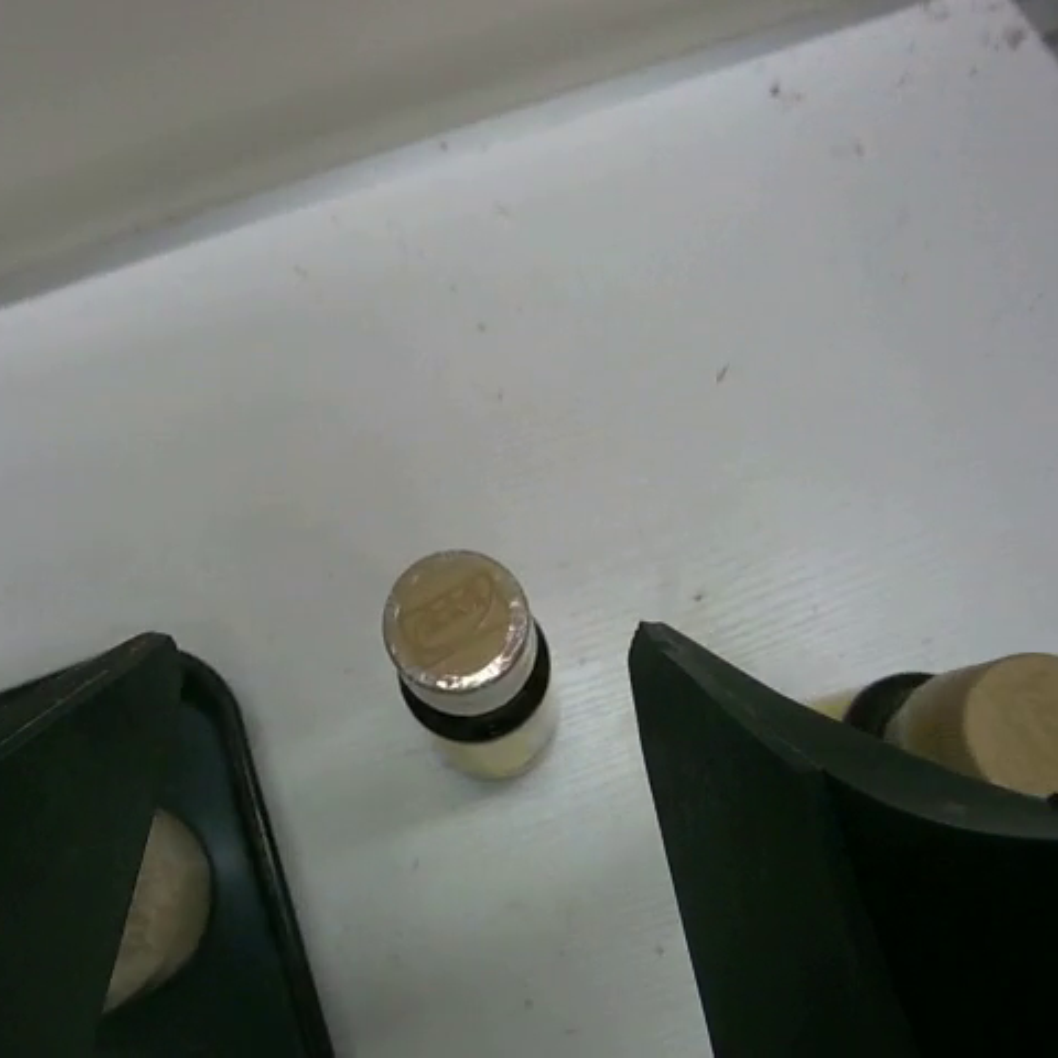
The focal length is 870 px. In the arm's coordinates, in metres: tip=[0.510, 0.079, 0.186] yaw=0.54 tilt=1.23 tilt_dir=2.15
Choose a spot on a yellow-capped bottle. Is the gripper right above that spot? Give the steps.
Yellow-capped bottle: pixel (468, 640)
Going straight down, the gripper lands at: (413, 663)
Gap right in the image ≈ 0.010 m
Gap up in the image ≈ 0.003 m
Image right, in the arm's axes = (cos(yaw), sin(yaw)) = (cos(0.54), sin(0.54)) = (0.858, 0.514)
Image up, in the arm's axes = (-sin(yaw), cos(yaw)) = (-0.514, 0.858)
Move = gap right × image right + gap up × image up = 0.010 × (0.858, 0.514) + 0.003 × (-0.514, 0.858) = (0.007, 0.008) m
Goal = tip + move = (0.510, 0.079) + (0.007, 0.008) = (0.517, 0.087) m
Distance to move = √(0.007² + 0.008²) = 0.011 m
Lined up (within 0.02 m)? 0.011 < 0.02, so yes
